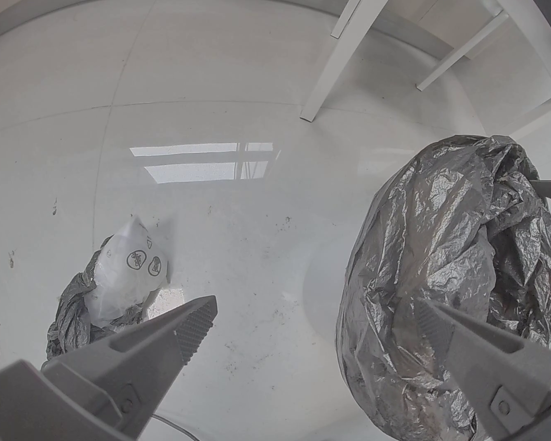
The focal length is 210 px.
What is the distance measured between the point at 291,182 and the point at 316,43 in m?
0.43

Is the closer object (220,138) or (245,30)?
(220,138)

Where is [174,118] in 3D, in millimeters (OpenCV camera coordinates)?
(-183, -173, 336)

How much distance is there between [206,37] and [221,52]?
0.226 ft

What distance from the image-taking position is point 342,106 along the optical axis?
0.42 meters

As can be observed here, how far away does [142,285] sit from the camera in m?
0.24

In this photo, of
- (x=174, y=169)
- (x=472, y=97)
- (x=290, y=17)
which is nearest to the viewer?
(x=174, y=169)

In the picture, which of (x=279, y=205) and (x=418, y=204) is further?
(x=279, y=205)

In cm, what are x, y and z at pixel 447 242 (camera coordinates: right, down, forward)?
(8.3, 1.3, 8.4)

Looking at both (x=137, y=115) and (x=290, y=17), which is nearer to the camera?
(x=137, y=115)

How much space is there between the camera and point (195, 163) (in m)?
0.33

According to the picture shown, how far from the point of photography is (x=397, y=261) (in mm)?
102

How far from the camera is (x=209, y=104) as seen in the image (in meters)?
0.35

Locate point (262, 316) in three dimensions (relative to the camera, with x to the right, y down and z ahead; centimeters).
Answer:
(-2.1, 14.1, 30.6)

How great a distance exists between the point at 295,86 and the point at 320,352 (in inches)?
20.06

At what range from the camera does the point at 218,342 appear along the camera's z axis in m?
0.28

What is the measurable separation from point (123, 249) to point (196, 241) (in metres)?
0.11

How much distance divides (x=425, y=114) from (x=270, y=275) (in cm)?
64.2

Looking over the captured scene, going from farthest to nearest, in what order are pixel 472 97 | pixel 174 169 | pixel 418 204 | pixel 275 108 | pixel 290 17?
pixel 472 97
pixel 290 17
pixel 275 108
pixel 174 169
pixel 418 204

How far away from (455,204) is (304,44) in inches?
22.81

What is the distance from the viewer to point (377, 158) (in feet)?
1.36

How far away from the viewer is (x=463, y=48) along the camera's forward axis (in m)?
0.33

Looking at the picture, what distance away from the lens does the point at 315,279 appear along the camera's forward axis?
1.091ft
